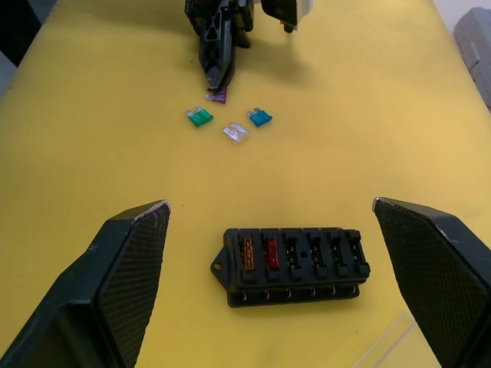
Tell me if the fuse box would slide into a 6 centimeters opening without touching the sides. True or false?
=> true
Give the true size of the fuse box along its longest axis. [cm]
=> 10.0 centimeters
